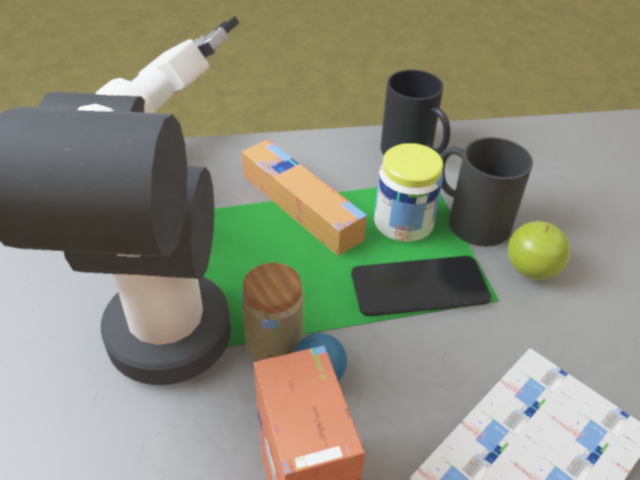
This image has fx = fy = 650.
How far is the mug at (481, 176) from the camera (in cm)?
81.4
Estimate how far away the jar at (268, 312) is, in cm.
63.9
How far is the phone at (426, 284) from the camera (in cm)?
78.1
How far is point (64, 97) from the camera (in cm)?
79.1
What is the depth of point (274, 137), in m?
0.984
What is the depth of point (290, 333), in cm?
65.3
